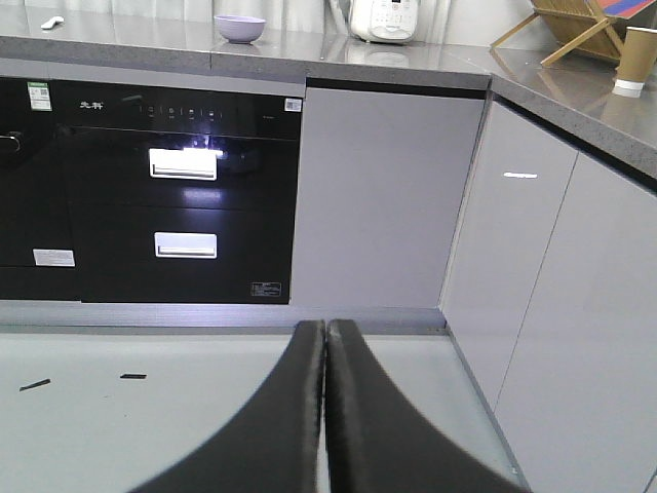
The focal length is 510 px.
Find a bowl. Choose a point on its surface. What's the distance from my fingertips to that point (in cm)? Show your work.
Where the fingertips would meet: at (329, 359), depth ≈ 12.0 cm
Bowl: at (236, 28), depth ≈ 130.7 cm
Ahead = object depth - fingertip depth = 130.7 - 12.0 = 118.7 cm
Right of the fingertips ≈ -23.4 cm
Down from the fingertips ≈ -54.4 cm
Straight-line distance = √(ahead² + right² + down²) = √(118.7² + (-23.4)² + (-54.4)²) = 132.7 cm
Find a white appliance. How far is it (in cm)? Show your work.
Position in the image: (384, 21)
Opposite edges: (349, 21), (417, 21)
Size in pixels = 417 - 349 = 68 px
Real size ≈ 21.4 cm
Distance = focal length · real size / size in pixels = 510 · 21.4 / 68 = 160.5 cm
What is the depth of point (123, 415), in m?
1.260
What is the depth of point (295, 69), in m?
1.219
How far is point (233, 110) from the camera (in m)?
1.265
